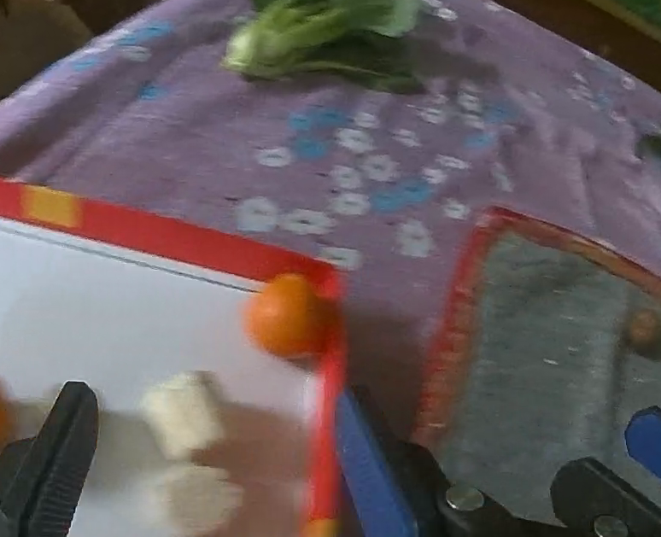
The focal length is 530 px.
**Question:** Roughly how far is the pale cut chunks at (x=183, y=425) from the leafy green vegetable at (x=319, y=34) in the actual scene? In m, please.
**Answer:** about 0.328m

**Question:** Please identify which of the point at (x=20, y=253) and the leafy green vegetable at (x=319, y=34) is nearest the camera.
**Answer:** the point at (x=20, y=253)

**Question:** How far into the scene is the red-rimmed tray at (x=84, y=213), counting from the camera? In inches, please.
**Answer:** about 8.4in

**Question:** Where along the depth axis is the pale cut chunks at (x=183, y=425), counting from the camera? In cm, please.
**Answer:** about 16.4cm

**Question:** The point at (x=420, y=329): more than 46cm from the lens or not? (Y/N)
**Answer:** N

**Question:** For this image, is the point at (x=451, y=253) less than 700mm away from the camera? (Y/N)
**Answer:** Y

